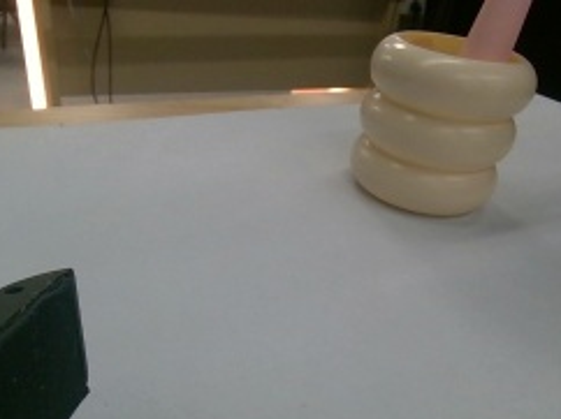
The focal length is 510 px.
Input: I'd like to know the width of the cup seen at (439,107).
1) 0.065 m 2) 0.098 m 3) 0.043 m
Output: 2
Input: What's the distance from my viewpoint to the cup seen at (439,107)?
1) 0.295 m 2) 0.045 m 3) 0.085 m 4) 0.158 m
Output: 1
